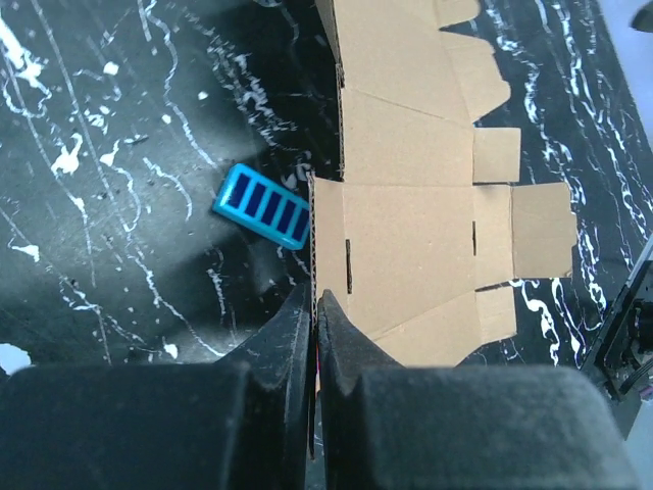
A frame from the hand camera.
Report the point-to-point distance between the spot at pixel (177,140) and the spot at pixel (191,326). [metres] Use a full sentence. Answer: The estimated distance from the spot at pixel (191,326) to the spot at pixel (177,140) is 0.10 m.
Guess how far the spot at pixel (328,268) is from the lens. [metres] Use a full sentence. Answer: As far as I can tell, the spot at pixel (328,268) is 0.17 m from the camera.
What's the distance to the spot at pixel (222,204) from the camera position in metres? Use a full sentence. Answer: The range from the camera to the spot at pixel (222,204) is 0.22 m.
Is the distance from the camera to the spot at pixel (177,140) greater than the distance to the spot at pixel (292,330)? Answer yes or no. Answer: yes
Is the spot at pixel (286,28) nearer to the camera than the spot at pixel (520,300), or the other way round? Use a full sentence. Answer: When the spot at pixel (520,300) and the spot at pixel (286,28) are compared by distance to the camera, the closer is the spot at pixel (286,28).
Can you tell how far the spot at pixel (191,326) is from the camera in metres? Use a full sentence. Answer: The z-distance from the camera to the spot at pixel (191,326) is 0.22 m.
